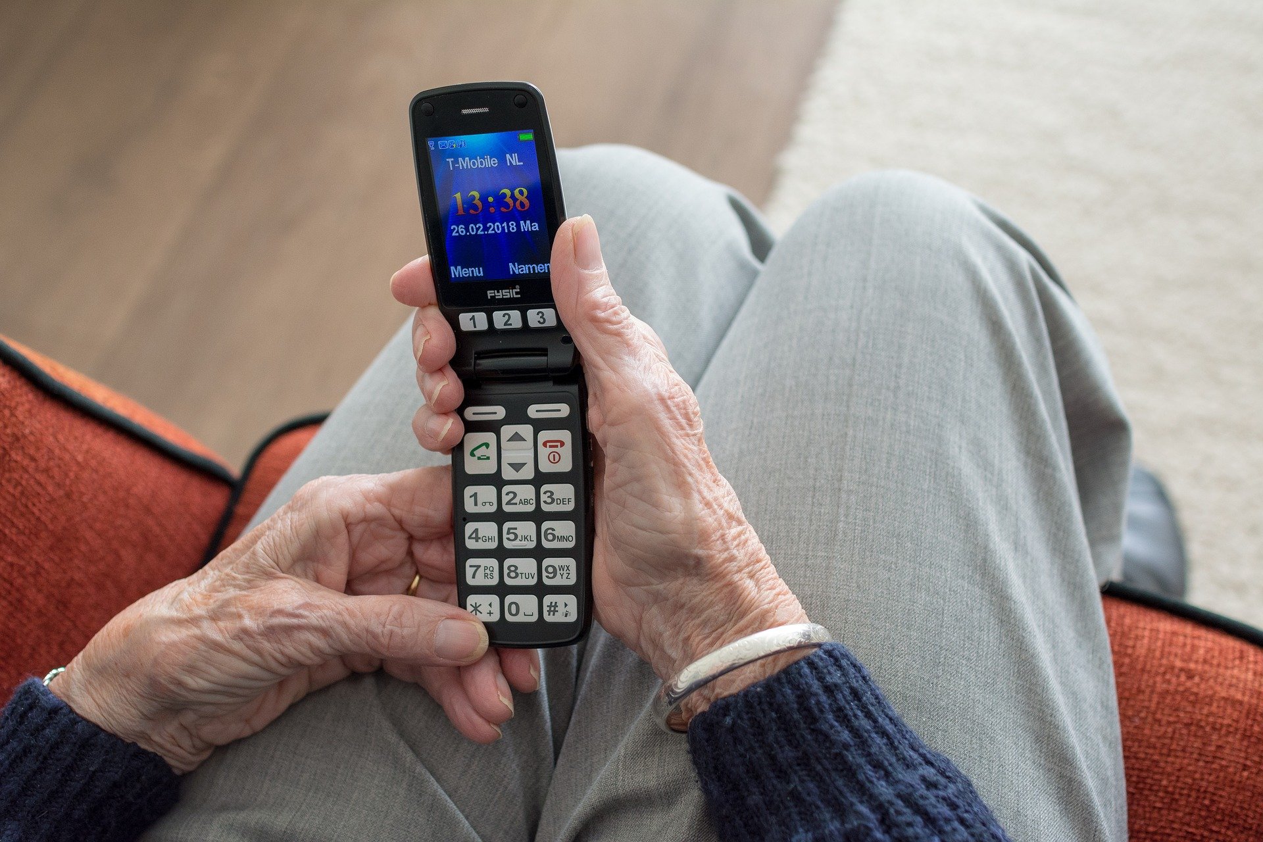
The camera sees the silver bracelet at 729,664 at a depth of 0.34 m.
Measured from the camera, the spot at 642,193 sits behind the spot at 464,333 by 0.08 m.
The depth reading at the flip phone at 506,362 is 0.40 m.
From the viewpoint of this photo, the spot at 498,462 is 0.40 m away.
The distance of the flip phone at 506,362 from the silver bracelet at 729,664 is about 0.14 m.
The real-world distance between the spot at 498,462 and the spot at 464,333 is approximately 0.05 m.
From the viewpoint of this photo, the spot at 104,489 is 0.45 m away.
